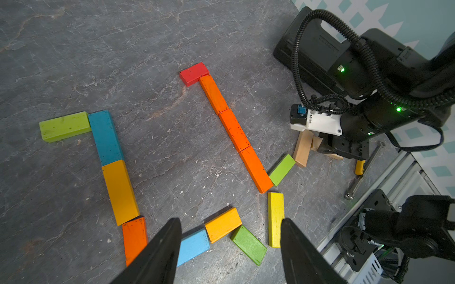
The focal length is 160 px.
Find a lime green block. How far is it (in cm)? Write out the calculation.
Location: (59, 128)
Edge pixels: (62, 116), (67, 137)
Size in the image = √((67 − 62)² + (137 − 116)²) = 22 px
True size ≈ 3.3 cm
Distance = focal length × true size / size in the image = 160 × 3.3 / 22 = 24.0 cm
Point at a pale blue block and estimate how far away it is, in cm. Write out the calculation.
Location: (195, 245)
Edge pixels: (185, 237), (195, 256)
Size in the image = √((195 − 185)² + (256 − 237)²) = 21 px
True size ≈ 3.2 cm
Distance = focal length × true size / size in the image = 160 × 3.2 / 21 = 24.4 cm
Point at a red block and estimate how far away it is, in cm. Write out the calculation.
Location: (190, 75)
Edge pixels: (182, 80), (206, 67)
Size in the image = √((206 − 182)² + (80 − 67)²) = 27 px
True size ≈ 6.3 cm
Distance = focal length × true size / size in the image = 160 × 6.3 / 27 = 37.3 cm
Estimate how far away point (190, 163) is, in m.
0.30
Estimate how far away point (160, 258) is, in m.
0.07
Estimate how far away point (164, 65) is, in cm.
35.5
